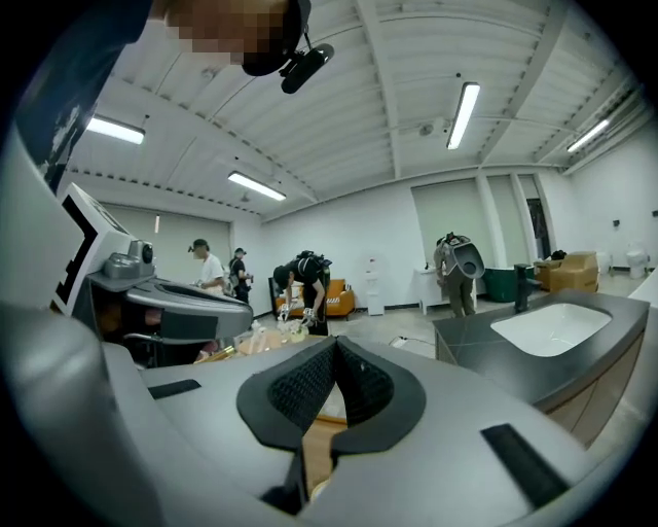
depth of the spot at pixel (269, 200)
345.7 centimetres
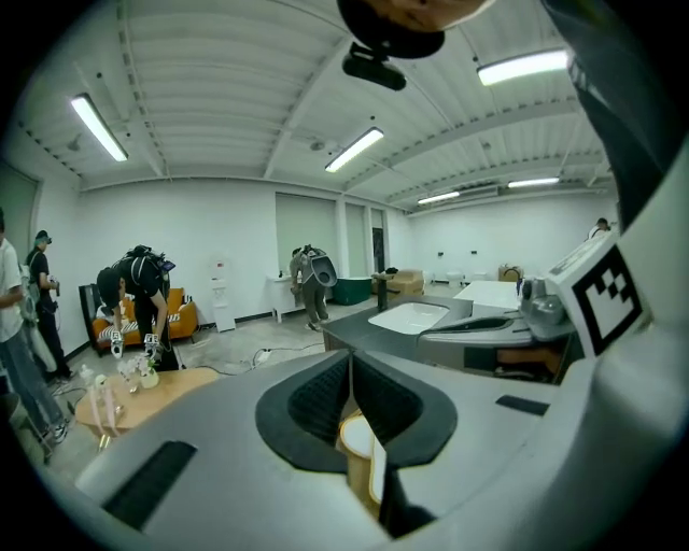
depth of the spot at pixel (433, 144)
193.0 centimetres
